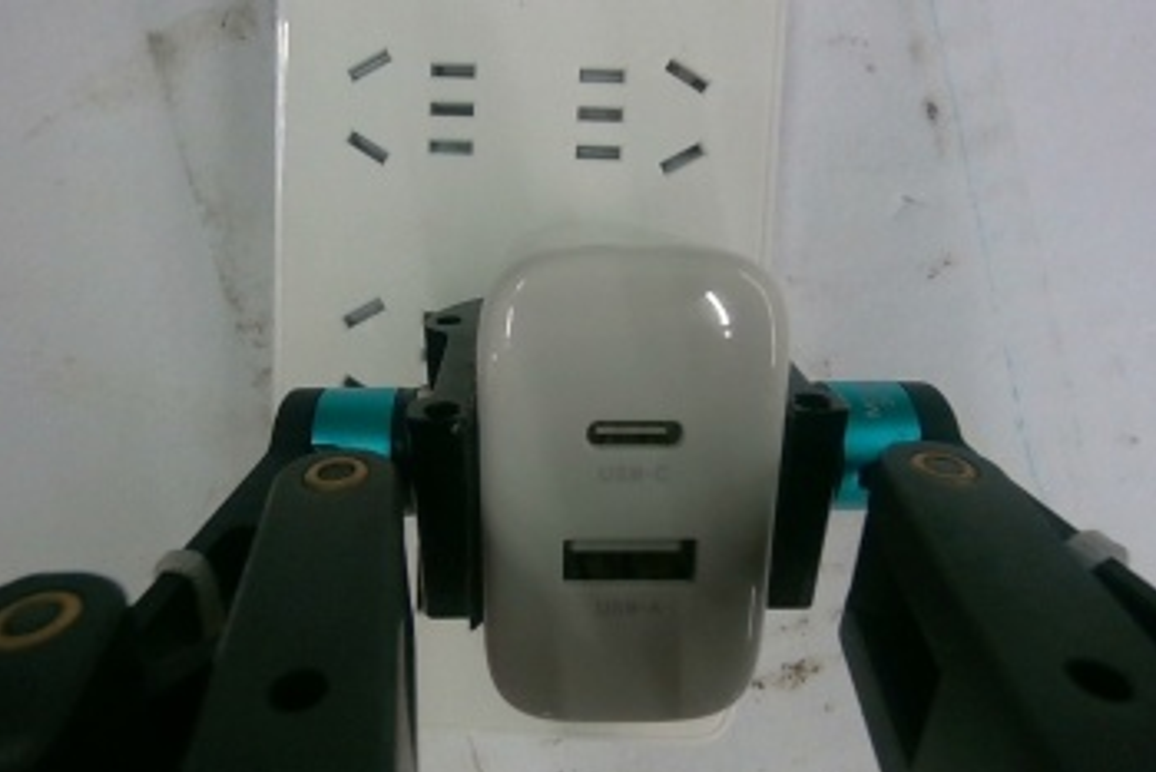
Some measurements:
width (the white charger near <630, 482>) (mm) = 33
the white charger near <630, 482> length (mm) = 56
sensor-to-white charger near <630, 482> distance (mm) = 79
